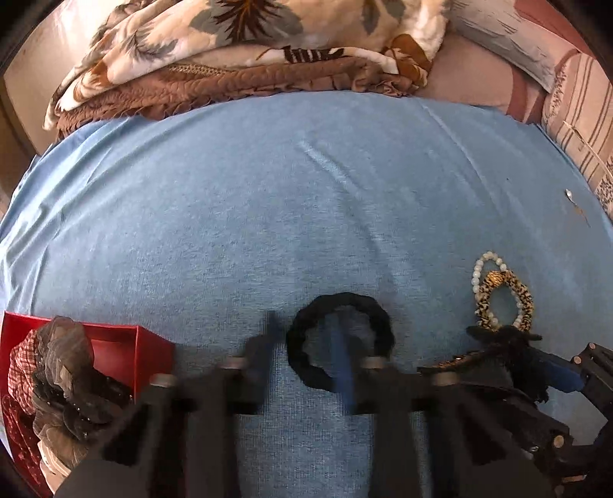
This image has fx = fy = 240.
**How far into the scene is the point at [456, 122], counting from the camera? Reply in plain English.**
10in.

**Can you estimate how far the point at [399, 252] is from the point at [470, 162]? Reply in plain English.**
Close to 7in.

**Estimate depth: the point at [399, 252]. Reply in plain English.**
About 6in from the camera.

